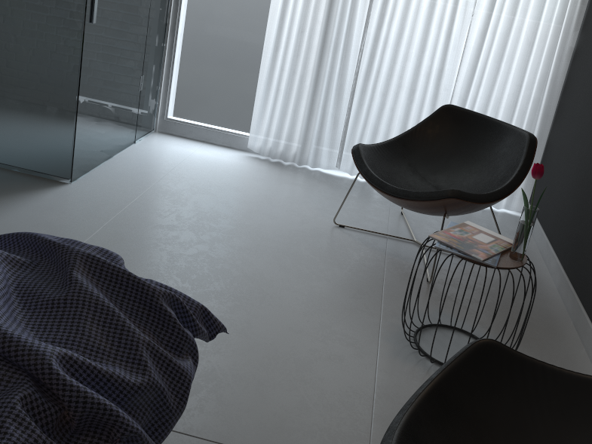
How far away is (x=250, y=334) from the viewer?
2.46 meters

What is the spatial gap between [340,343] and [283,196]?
1.46m

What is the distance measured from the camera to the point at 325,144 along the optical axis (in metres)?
4.32

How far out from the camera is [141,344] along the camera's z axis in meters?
1.33

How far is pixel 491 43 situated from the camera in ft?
12.8

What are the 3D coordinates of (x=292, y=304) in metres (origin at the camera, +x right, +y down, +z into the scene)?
(-0.01, 0.33, 2.71)

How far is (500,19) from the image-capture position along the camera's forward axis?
12.7 feet

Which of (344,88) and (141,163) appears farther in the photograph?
(344,88)

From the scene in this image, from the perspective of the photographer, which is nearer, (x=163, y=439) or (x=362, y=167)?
(x=163, y=439)

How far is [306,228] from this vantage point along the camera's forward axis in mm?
3448

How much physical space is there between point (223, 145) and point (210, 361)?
8.05 feet

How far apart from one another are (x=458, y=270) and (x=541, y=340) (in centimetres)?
59

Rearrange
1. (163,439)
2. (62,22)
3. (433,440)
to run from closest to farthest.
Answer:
(163,439) < (433,440) < (62,22)

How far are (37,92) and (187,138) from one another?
1.35m

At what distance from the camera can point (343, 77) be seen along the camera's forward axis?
162 inches

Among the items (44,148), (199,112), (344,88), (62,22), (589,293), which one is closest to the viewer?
(589,293)

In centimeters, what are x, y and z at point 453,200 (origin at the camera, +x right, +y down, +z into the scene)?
(70, -9, 296)

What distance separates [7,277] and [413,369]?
1525mm

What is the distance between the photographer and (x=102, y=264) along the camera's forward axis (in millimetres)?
1431

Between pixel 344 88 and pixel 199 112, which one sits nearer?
pixel 344 88

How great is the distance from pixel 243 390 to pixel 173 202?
151cm

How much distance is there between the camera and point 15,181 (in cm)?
334

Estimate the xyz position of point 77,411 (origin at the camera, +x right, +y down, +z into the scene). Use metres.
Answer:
(-0.36, 0.31, 1.13)
